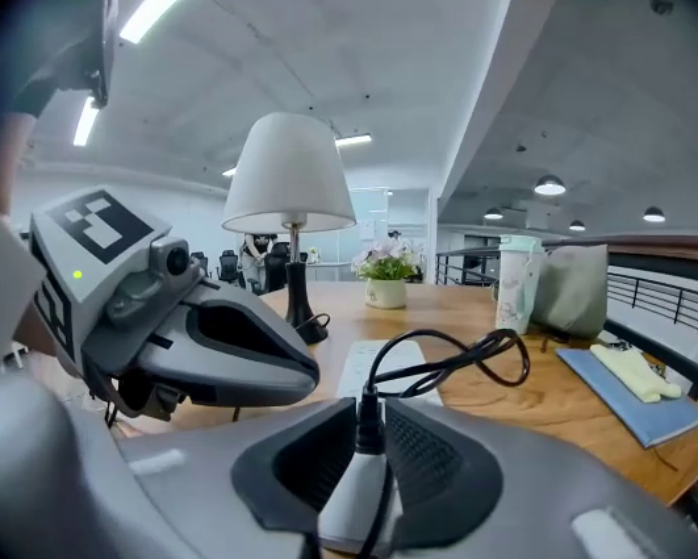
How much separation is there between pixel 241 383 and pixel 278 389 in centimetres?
2.0

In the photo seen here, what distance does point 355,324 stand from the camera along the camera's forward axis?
0.413 meters

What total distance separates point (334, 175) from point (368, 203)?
14.104 ft

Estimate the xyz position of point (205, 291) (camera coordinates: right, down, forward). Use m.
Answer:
(-0.102, 0.006, 0.128)

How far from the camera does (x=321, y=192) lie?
24.6 centimetres

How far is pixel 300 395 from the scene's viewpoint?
0.106m

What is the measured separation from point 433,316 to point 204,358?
1.482ft

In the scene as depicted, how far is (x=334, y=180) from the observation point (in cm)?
26.3

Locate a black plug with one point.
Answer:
(367, 426)

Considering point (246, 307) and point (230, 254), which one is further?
point (230, 254)

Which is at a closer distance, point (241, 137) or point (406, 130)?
point (406, 130)

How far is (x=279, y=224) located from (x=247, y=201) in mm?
113

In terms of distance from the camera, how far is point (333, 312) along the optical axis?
0.502 meters

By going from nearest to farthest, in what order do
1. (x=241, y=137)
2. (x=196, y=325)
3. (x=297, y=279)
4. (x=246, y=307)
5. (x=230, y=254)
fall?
(x=196, y=325)
(x=246, y=307)
(x=297, y=279)
(x=241, y=137)
(x=230, y=254)

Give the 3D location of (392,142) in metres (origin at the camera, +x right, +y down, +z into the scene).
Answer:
(0.812, -2.792, 3.614)

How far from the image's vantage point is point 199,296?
121 mm

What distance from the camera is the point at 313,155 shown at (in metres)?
0.249

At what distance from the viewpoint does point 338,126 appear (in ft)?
11.303
